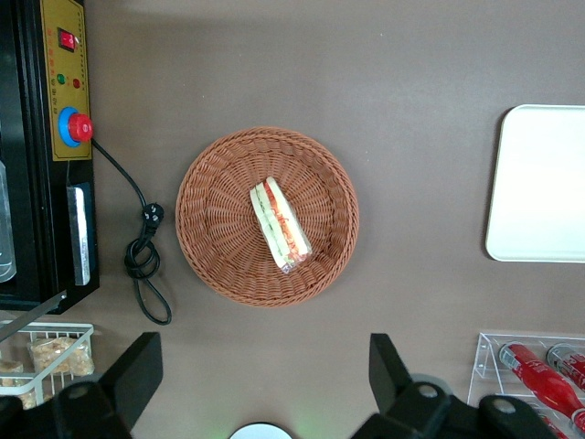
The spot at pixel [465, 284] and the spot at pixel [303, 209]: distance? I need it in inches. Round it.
Around 13 inches.

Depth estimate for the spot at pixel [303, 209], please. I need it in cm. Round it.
Around 60 centimeters.

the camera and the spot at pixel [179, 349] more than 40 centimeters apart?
Yes.

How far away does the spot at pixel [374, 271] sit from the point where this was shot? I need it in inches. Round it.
Around 25 inches.

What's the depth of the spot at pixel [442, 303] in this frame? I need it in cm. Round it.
Around 65 centimeters.

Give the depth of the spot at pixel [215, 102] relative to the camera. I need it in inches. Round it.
Around 23 inches.

